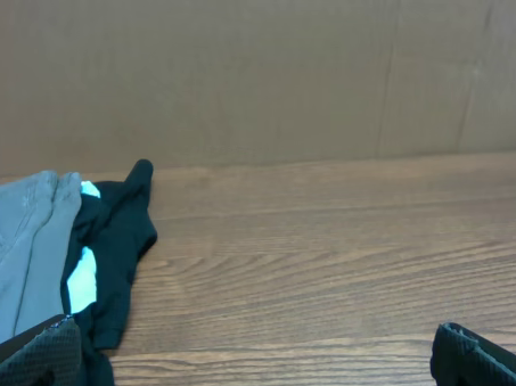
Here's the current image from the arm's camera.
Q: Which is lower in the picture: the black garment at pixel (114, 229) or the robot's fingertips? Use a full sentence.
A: In the picture, the robot's fingertips appear lower than the black garment at pixel (114, 229).
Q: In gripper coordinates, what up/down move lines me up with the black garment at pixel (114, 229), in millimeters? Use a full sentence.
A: In the gripper's own frame, the vertical correction needed to align with the black garment at pixel (114, 229) is 126 millimeters down.
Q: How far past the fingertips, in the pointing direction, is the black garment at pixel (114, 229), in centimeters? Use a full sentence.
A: For the fingertips to be even with the black garment at pixel (114, 229), the arm must advance 27.6 centimeters.
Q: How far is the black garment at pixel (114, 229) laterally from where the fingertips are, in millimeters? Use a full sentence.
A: The horizontal offset in the image from the tool tip to the black garment at pixel (114, 229) is 156 millimeters to the left.
